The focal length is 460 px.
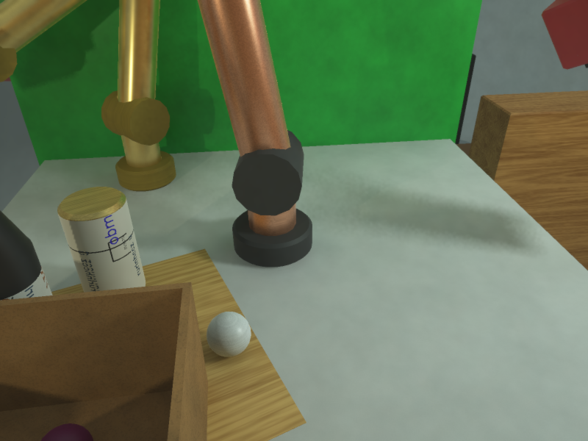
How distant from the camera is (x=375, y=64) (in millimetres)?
816

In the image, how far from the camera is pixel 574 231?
1.361 m

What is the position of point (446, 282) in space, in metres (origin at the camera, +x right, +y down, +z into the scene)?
(0.180, 0.073, 0.540)

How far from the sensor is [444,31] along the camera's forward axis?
0.799 m

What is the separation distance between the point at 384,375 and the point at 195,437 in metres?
0.190

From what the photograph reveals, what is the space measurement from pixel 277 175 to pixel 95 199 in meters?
0.191

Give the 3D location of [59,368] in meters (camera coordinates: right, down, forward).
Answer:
(-0.194, 0.123, 0.379)

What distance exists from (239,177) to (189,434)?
287 millimetres

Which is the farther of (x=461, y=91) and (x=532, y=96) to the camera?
(x=532, y=96)

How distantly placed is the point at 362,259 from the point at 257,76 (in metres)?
0.259

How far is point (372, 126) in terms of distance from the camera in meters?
0.879

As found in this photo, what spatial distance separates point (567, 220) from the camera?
52.55 inches

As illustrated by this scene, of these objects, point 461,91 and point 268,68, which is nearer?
point 268,68

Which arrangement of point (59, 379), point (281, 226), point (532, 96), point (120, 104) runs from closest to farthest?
1. point (59, 379)
2. point (281, 226)
3. point (120, 104)
4. point (532, 96)

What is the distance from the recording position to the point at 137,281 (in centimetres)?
51.1

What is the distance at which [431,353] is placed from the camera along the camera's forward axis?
45.0 cm

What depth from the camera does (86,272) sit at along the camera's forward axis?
0.477 meters

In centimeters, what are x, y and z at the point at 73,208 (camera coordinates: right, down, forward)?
(-21.8, -1.2, 45.3)

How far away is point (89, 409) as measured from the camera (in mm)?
396

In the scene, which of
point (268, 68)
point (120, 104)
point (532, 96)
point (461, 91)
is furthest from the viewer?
point (532, 96)

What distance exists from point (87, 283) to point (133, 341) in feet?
0.482

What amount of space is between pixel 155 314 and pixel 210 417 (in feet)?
0.348

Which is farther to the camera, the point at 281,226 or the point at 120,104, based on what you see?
the point at 120,104
